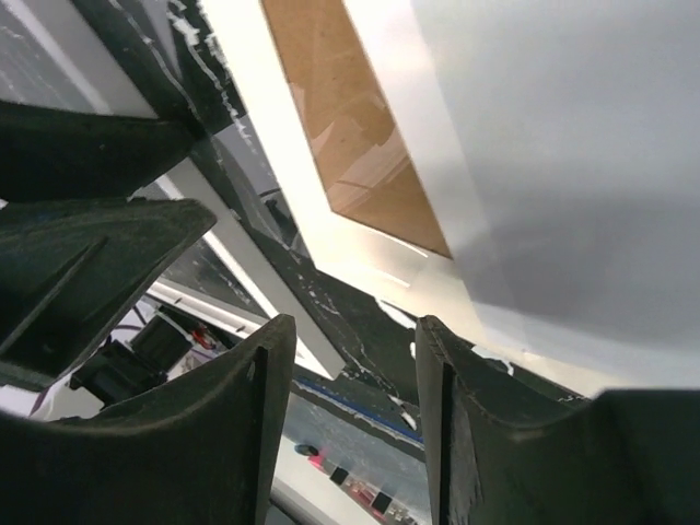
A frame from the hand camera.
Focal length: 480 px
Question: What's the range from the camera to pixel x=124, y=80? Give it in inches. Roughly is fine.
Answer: about 8 in

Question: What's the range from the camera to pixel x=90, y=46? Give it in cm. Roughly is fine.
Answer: about 20 cm

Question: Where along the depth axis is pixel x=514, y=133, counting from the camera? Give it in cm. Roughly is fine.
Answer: about 10 cm

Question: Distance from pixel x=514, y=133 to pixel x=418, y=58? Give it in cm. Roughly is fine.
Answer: about 3 cm

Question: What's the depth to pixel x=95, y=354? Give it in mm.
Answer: about 547 mm

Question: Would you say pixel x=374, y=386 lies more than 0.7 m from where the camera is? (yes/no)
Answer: no

